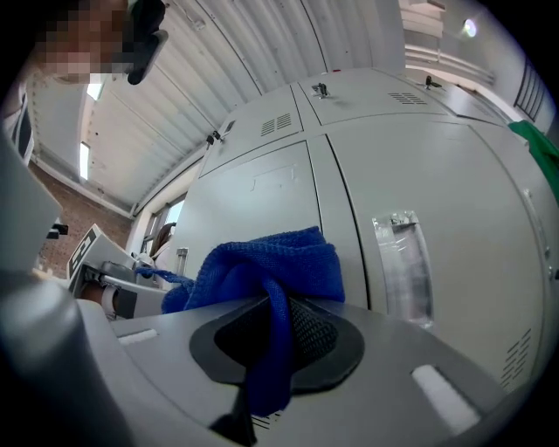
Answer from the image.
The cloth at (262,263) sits 9.2 centimeters from the camera.
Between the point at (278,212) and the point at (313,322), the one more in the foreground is the point at (313,322).
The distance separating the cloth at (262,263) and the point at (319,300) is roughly 4.9 centimeters.
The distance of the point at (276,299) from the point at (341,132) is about 22.2 centimeters.
